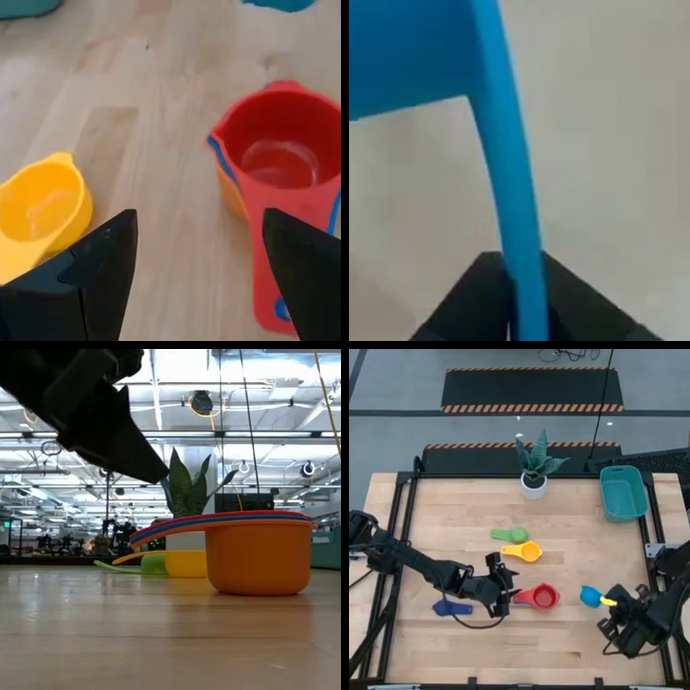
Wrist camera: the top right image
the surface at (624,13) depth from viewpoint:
20 cm
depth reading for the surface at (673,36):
20 cm
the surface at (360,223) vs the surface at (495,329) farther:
The surface at (360,223)
